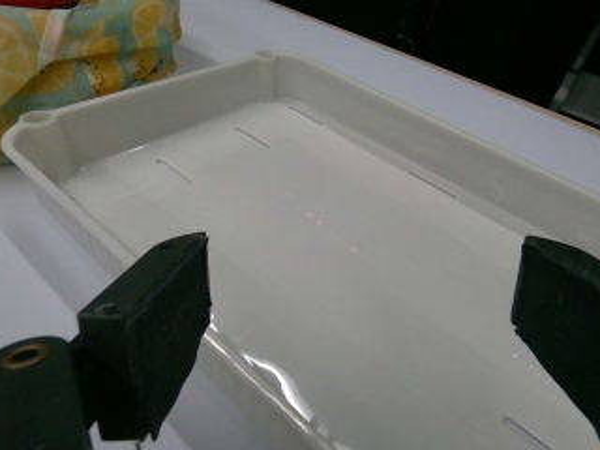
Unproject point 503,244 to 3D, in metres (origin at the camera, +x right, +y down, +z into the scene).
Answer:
(0.119, 0.012, 0.233)

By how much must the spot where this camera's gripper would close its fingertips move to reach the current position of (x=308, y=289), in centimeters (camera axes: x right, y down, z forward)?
(-1.1, 2.5, 8.9)

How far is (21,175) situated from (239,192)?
12.8 cm

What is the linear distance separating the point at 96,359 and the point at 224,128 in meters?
0.255

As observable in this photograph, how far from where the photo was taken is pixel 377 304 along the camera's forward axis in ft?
0.645

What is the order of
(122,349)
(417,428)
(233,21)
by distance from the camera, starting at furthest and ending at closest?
1. (233,21)
2. (417,428)
3. (122,349)

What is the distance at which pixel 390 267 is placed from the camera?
0.215m

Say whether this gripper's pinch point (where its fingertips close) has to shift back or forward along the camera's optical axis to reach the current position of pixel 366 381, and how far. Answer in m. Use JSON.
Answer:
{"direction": "forward", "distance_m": 0.056}

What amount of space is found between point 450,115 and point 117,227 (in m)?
0.278

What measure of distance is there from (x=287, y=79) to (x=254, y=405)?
0.262 meters

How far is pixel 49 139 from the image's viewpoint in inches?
8.92

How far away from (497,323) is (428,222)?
73 mm

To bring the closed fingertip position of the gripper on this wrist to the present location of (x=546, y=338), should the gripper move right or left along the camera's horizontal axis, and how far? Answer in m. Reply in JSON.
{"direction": "right", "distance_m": 0.037}

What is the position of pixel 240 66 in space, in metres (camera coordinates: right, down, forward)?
(-0.043, -0.117, 0.304)

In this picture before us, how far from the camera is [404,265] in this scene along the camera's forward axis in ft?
0.710

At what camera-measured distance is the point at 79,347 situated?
0.066 meters

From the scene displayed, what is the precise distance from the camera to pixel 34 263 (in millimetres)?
204

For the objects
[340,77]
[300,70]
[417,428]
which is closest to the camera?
[417,428]

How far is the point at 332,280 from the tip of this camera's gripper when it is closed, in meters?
0.096

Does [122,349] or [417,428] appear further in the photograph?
[417,428]

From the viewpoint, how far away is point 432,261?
220 mm

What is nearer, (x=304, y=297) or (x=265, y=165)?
(x=304, y=297)

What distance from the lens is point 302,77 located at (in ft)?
1.062

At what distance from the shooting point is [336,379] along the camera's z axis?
0.553ft

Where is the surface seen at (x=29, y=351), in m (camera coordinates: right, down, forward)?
(-0.041, 0.019, 0.064)

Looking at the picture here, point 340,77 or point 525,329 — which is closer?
point 525,329

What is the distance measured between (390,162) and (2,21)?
9.32 inches
